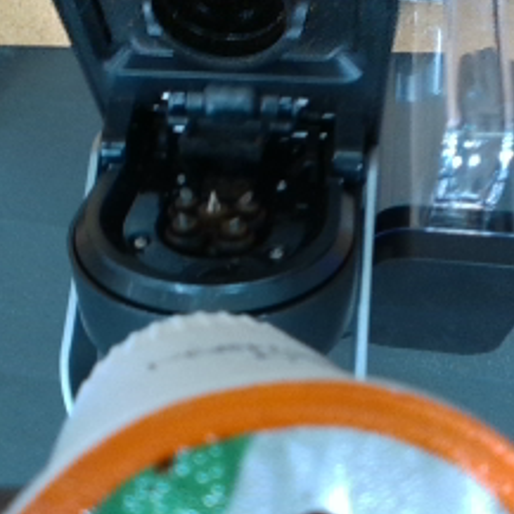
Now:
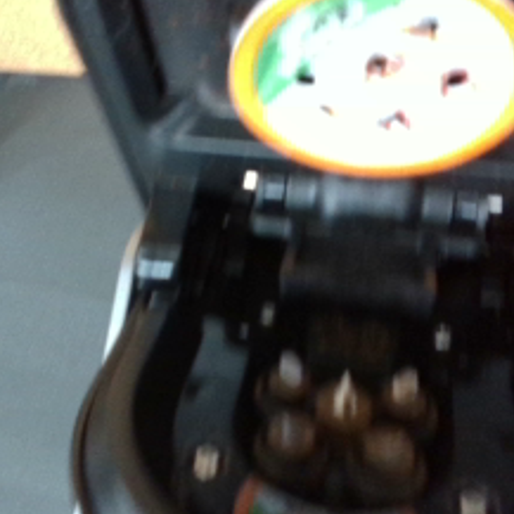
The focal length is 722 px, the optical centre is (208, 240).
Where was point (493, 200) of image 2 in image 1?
[302, 100]
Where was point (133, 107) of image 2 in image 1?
[93, 51]
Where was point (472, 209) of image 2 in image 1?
[289, 105]
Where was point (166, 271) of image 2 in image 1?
[118, 152]
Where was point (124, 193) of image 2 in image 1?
[94, 144]
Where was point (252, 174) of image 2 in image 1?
[166, 93]
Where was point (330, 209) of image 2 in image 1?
[210, 109]
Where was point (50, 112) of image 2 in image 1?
[29, 80]
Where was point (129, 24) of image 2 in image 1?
[88, 2]
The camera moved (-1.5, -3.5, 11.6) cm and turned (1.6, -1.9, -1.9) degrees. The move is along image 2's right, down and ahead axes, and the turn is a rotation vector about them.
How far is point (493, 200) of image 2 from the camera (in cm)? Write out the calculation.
Match in image 1: (302, 100)
Lens distortion: small
Corrected for the turn = (302, 100) rotated by (-1.6, 1.9, 1.9) degrees = (330, 124)
Parallax in x = 330 - 493 = -163 px
Pixels from centre = 330 - 208 = 122 px
Depth = (focal length * move right - pixels from centre * move ahead) / parallax = (722 * (-1.5) - 122 * 11.6) / (-163) = (-1083 - 1415.2) / (-163) = -2498.2 / (-163) = 15.3 cm
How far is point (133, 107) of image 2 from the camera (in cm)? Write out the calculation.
Match in image 1: (93, 51)
Lens distortion: small
Corrected for the turn = (93, 51) rotated by (-1.6, 1.9, 1.9) degrees = (124, 70)
Parallax in y = 70 - 107 = -37 px
Pixels from centre = 70 - 240 = -170 px
Depth = (focal length * move down - pixels from centre * move ahead) / parallax = (722 * (-3.5) - (-170) * 11.6) / (-37) = (-2527 - (-1972)) / (-37) = -555 / (-37) = 15.0 cm
